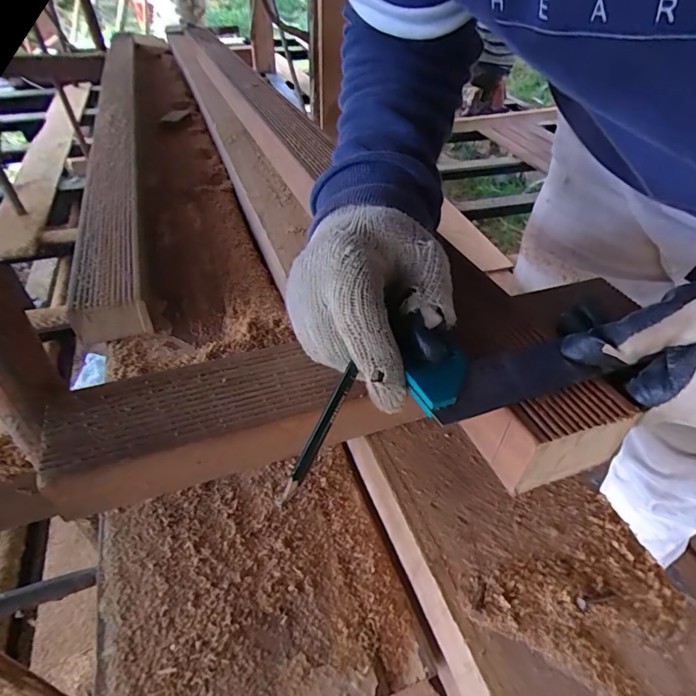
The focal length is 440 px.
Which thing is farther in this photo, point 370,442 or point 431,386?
point 370,442

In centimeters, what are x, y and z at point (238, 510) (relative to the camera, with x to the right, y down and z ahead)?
(-8.0, 11.9, 32.5)

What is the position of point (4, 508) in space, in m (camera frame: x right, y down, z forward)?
(-0.306, 0.143, 0.394)

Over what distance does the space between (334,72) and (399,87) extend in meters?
1.816

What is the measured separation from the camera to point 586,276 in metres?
0.481

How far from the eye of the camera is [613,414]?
230 millimetres

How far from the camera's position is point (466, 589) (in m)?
0.256

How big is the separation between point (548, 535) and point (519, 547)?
2.3 cm

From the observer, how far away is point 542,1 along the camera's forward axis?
0.224 meters

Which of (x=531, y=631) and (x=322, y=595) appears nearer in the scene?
(x=531, y=631)

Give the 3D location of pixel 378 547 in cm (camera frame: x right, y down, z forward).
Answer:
(2.1, 14.1, 31.2)

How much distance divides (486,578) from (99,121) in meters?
0.856

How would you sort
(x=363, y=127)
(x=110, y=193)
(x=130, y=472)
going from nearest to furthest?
(x=130, y=472)
(x=363, y=127)
(x=110, y=193)

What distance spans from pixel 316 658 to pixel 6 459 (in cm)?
29.9

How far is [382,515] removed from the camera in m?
0.321

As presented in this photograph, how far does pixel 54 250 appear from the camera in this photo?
7.105 feet

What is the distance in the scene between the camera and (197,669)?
0.254m

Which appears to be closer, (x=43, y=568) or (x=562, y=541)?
(x=562, y=541)

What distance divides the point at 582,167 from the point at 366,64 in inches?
9.61

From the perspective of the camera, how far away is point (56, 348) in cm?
143.4

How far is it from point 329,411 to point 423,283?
0.288 ft

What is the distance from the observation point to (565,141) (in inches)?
18.42

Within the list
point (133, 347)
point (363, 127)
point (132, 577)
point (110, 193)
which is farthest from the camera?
point (110, 193)
